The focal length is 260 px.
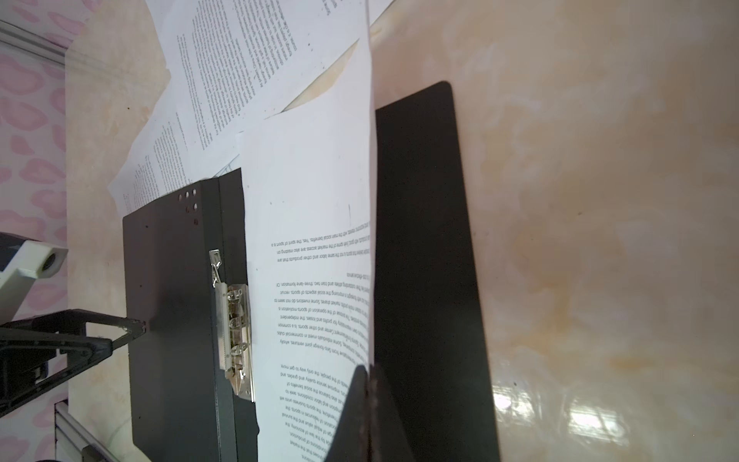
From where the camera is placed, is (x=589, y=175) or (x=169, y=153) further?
(x=169, y=153)

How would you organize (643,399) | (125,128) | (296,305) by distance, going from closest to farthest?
(643,399) → (296,305) → (125,128)

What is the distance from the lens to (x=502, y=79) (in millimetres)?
137

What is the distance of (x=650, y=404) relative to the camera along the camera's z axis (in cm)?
10.8

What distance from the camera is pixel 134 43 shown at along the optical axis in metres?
0.37

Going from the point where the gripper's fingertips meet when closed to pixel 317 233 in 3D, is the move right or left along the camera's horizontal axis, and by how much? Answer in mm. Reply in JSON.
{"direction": "left", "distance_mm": 36}

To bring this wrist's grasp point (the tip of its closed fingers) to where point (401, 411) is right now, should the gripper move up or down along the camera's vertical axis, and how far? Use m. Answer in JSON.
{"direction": "down", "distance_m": 0.056}

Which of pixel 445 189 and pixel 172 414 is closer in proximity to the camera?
pixel 445 189

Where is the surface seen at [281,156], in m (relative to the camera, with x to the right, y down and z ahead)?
(-0.071, -0.058, 0.214)

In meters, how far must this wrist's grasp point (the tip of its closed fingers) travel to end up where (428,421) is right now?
0.09

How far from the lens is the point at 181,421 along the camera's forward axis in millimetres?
291

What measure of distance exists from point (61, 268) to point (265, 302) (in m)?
0.70

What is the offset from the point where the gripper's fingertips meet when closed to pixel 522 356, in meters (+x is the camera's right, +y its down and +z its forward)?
(0.080, 0.009, 0.037)

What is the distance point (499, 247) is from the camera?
0.14 meters

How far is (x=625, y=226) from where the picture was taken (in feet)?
0.37

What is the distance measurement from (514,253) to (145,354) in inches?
17.52

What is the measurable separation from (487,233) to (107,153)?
22.89 inches

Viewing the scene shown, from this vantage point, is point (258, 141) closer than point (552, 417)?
No

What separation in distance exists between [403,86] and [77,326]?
1.413 feet

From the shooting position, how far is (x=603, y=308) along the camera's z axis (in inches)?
4.57

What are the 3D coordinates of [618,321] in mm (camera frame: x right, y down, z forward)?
(110, 37, 113)

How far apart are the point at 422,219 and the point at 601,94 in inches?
3.84

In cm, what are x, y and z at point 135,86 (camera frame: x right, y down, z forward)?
(-33.2, -19.5, 36.9)

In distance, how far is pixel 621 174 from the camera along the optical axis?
0.372 feet

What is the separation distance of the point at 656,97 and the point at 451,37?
0.10m

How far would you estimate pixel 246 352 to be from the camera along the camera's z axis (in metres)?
0.23

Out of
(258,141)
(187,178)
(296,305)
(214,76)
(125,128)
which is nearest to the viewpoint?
(296,305)
